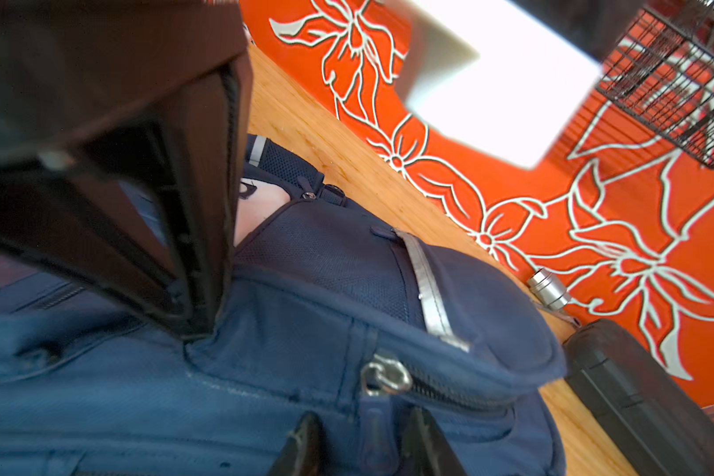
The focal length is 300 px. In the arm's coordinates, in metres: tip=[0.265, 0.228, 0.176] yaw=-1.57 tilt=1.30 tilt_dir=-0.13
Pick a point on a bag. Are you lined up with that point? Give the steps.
Bag: pixel (273, 413)
Where the gripper would land if lowered vertically: (362, 424)
Offset right in the image ≈ -0.027 m
Offset up in the image ≈ 0.002 m
Image right, in the arm's axes = (cos(yaw), sin(yaw)) = (cos(-1.57), sin(-1.57)) = (0.001, -1.000)
Image up, in the arm's axes = (-sin(yaw), cos(yaw)) = (1.000, 0.001)
Move = offset right × image right + offset up × image up = -0.027 × (0.001, -1.000) + 0.002 × (1.000, 0.001) = (0.002, 0.027) m
New position = tip + move = (0.265, 0.228) + (0.002, 0.027) = (0.267, 0.255) m
Distance to move = √(0.002² + 0.027²) = 0.027 m
Lined up (within 0.02 m)? 0.027 ≥ 0.02, so no
